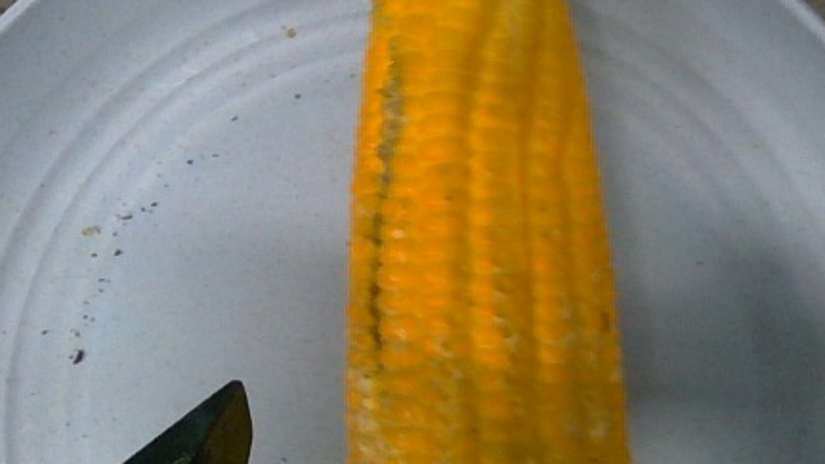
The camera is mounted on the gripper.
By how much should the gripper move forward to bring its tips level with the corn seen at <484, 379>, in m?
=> 0.015 metres
